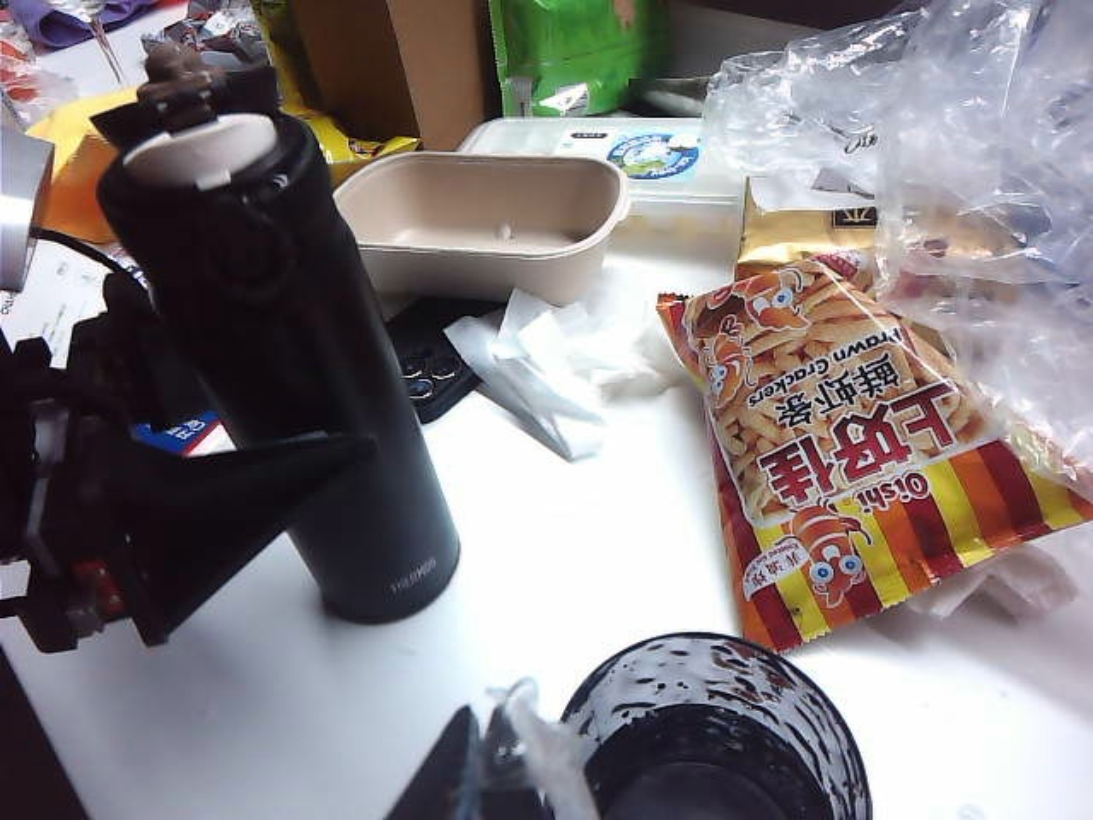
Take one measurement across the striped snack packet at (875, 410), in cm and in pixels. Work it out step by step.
Real span ≈ 14.4 cm
Edge pixels: (834, 254), (923, 587)
Span in the image = √((923 − 834)² + (587 − 254)²) = 345 px
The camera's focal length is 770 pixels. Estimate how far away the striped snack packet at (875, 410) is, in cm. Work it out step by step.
Distance from the camera = focal length × real span ÷ span in the image = 770 × 14.4 ÷ 345 = 32.1 cm
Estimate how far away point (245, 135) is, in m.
0.201
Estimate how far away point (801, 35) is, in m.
0.610
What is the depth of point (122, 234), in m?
0.204
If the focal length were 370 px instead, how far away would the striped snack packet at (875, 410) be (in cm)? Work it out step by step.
Distance from the camera = focal length × real span ÷ span in the image = 370 × 14.4 ÷ 345 = 15.4 cm
